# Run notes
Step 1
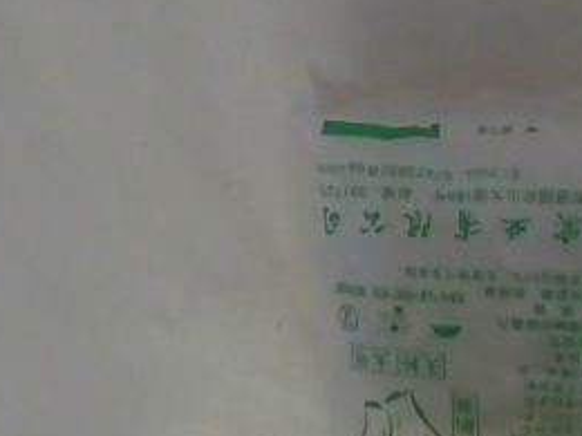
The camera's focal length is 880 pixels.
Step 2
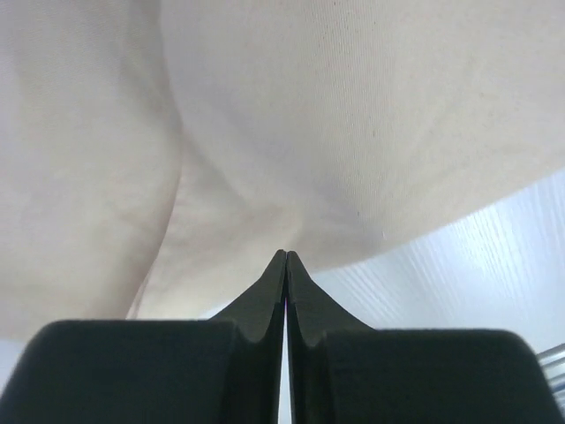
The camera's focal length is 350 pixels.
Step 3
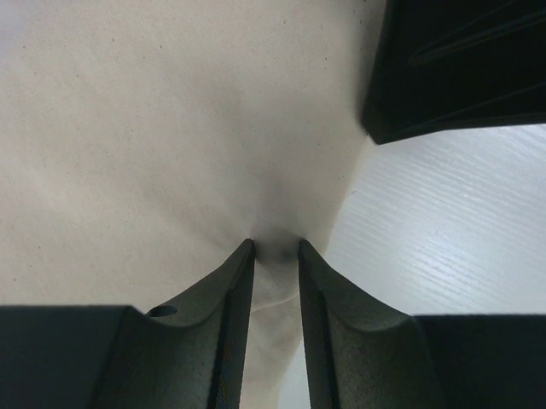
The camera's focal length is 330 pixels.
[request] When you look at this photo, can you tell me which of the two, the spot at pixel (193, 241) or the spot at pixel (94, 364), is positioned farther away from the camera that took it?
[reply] The spot at pixel (193, 241)
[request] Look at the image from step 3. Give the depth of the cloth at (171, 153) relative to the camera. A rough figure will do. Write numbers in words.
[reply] Fifteen centimetres
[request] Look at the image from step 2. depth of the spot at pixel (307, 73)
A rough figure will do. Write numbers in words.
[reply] Sixteen centimetres
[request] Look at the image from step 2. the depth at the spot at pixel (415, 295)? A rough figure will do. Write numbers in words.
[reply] Twenty-six centimetres
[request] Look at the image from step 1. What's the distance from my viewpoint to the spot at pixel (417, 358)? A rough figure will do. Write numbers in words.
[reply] Fifteen centimetres
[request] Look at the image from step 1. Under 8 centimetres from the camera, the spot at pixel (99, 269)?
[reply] No
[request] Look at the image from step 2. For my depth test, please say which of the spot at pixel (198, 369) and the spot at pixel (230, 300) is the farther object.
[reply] The spot at pixel (230, 300)
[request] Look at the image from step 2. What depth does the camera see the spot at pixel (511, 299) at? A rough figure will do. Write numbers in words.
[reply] Twenty-seven centimetres
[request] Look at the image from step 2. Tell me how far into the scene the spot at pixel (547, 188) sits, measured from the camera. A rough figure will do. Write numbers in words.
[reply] Twenty-two centimetres
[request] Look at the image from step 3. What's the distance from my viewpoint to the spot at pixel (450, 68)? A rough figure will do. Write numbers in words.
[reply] Eight centimetres
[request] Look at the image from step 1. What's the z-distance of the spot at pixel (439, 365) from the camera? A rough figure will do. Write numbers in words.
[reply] Fourteen centimetres
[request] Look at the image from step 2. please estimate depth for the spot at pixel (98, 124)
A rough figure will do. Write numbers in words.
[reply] Seventeen centimetres
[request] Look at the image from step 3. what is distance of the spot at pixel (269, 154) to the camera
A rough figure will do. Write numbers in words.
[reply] Fifteen centimetres
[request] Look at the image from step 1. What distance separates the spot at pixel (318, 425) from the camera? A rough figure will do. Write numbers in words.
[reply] Nineteen centimetres
